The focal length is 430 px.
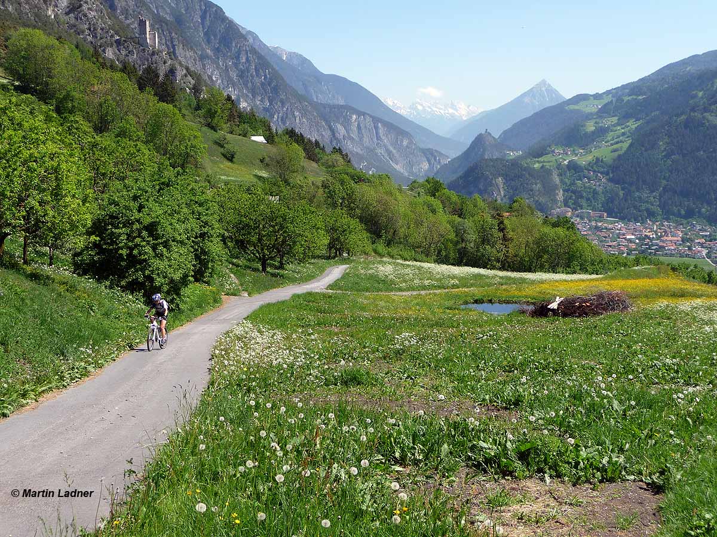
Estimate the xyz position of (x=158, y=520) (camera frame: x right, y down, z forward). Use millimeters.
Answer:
(-2386, 3005, 5125)

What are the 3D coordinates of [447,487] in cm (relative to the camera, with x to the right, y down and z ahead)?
(130, 321, 631)

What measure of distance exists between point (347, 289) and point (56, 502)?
46.1 m

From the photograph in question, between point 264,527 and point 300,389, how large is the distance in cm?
713

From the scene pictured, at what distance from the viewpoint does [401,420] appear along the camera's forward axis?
8.09 m

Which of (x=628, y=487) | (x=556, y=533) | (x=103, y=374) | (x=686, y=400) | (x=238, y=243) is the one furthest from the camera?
(x=238, y=243)

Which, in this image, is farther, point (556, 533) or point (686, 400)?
point (686, 400)

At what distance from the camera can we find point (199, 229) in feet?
113

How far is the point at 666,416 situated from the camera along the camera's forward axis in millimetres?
8023

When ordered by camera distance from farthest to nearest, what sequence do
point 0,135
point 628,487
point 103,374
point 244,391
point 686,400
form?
point 0,135, point 103,374, point 244,391, point 686,400, point 628,487

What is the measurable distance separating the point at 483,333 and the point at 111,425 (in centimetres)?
1835

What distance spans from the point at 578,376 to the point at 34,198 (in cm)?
2304

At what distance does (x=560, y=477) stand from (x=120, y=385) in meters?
12.2

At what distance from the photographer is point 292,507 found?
504cm

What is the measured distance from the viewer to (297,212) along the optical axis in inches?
2340

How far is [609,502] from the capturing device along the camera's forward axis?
18.6 feet

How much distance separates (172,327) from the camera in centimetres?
2398

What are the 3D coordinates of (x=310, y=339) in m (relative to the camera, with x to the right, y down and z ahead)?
(-2.34, 3.44, 20.94)

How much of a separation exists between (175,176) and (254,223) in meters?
16.4

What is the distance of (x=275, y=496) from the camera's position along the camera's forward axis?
5469 mm

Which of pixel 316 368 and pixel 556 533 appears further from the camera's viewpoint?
pixel 316 368

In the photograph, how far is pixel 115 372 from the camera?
1459 cm

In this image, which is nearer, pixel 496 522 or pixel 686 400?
pixel 496 522
